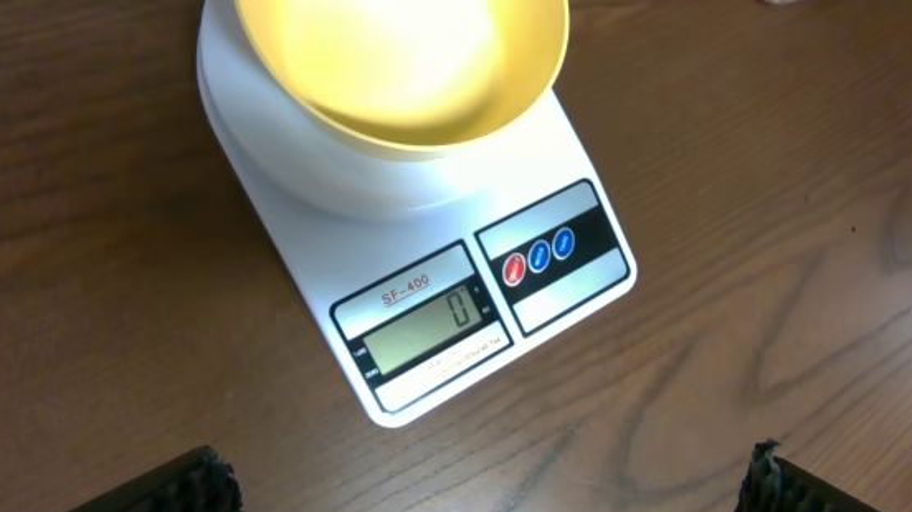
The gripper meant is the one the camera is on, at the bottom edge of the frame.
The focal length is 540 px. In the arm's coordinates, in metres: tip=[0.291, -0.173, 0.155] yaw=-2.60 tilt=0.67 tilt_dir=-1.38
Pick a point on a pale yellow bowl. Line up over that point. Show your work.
Pale yellow bowl: pixel (415, 73)
Where the gripper would land: (399, 427)
Gap right in the image: about -0.003 m
Gap up in the image: about 0.148 m
Image right, in the arm's axes = (cos(yaw), sin(yaw)) = (cos(-2.60), sin(-2.60)) = (-0.857, -0.516)
Image up, in the arm's axes = (-sin(yaw), cos(yaw)) = (0.516, -0.857)
Move = gap right * image right + gap up * image up = -0.003 * (-0.857, -0.516) + 0.148 * (0.516, -0.857) = (0.079, -0.125) m
New position = tip + move = (0.291, -0.173) + (0.079, -0.125) = (0.370, -0.298) m
Distance to move = sqrt(0.079^2 + (-0.125)^2) = 0.148 m
Lined up before the move (within 0.02 m)? 0.148 >= 0.02, so no
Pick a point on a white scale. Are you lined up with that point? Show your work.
White scale: pixel (456, 253)
Where the gripper would land: (399, 427)
Gap right in the image: about 0.022 m
Gap up in the image: about 0.077 m
Image right, in the arm's axes = (cos(yaw), sin(yaw)) = (cos(-2.60), sin(-2.60)) = (-0.857, -0.516)
Image up, in the arm's axes = (-sin(yaw), cos(yaw)) = (0.516, -0.857)
Move = gap right * image right + gap up * image up = 0.022 * (-0.857, -0.516) + 0.077 * (0.516, -0.857) = (0.021, -0.077) m
New position = tip + move = (0.291, -0.173) + (0.021, -0.077) = (0.312, -0.250) m
Distance to move = sqrt(0.021^2 + (-0.077)^2) = 0.080 m
Lined up (within 0.02 m)? 0.080 >= 0.02, so no
